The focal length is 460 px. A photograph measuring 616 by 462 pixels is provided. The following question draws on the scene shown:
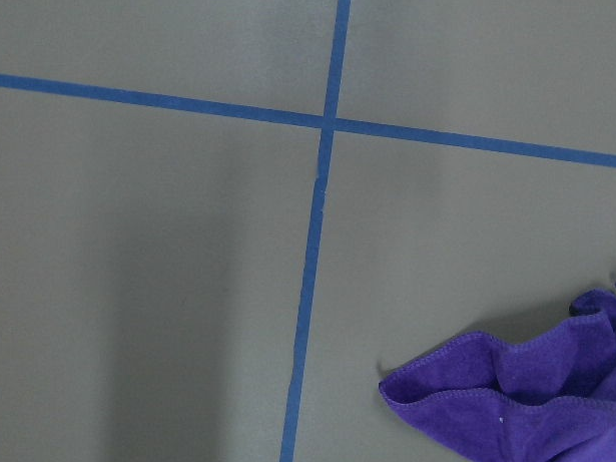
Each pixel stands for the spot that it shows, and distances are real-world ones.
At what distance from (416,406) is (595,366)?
0.469ft

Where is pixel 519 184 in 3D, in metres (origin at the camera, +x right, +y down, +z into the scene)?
(0.167, -0.037, 0.367)

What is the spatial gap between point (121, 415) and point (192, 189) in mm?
179

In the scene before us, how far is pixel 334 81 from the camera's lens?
36.2 centimetres

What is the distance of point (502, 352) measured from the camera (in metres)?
0.34

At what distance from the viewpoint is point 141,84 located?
0.35 meters

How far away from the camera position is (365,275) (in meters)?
0.36

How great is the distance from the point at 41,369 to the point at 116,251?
0.10 meters

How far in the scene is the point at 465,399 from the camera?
358 millimetres

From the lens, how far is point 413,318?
0.36 metres

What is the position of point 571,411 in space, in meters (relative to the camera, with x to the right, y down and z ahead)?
(0.191, 0.131, 0.335)

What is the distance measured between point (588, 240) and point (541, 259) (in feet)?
0.14

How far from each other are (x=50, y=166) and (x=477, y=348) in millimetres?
356

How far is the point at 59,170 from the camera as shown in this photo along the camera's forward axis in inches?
13.84

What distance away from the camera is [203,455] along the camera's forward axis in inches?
13.88

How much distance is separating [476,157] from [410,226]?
7.6 centimetres

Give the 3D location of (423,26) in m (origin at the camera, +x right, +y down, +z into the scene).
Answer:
(0.091, -0.162, 0.365)

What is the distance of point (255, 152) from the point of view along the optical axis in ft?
1.18
